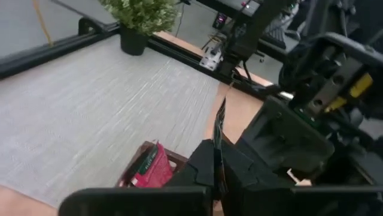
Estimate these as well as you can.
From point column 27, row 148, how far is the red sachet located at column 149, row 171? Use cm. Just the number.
19
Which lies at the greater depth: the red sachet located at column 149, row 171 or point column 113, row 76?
point column 113, row 76
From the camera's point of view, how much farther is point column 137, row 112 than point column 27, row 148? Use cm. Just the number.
12
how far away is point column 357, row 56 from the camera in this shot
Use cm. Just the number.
12
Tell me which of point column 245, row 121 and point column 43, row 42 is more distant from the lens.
point column 43, row 42
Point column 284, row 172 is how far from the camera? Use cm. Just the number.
15
